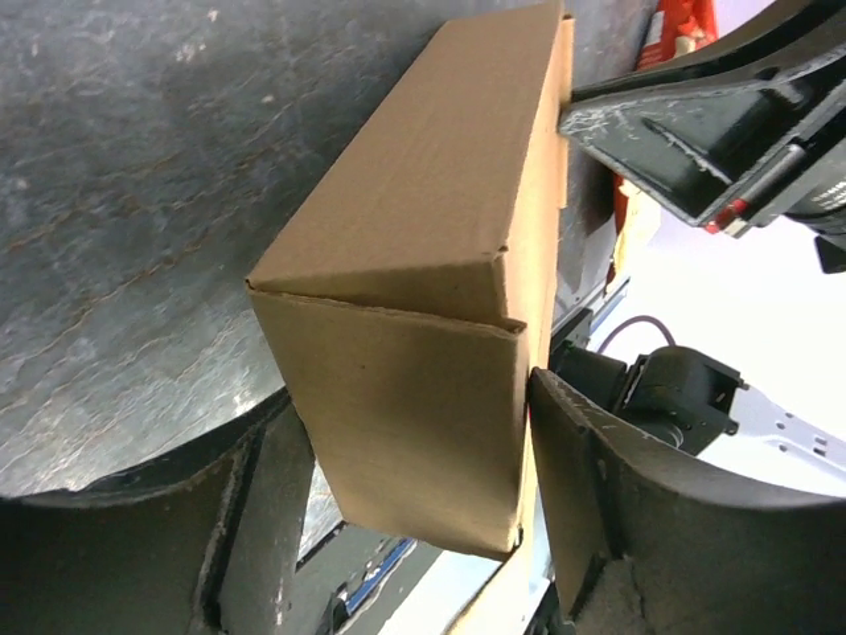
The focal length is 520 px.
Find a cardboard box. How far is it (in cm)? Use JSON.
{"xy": [403, 291], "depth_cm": 9.4}
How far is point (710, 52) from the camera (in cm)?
22.8
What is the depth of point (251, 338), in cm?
17.7
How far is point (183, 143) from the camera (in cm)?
13.7
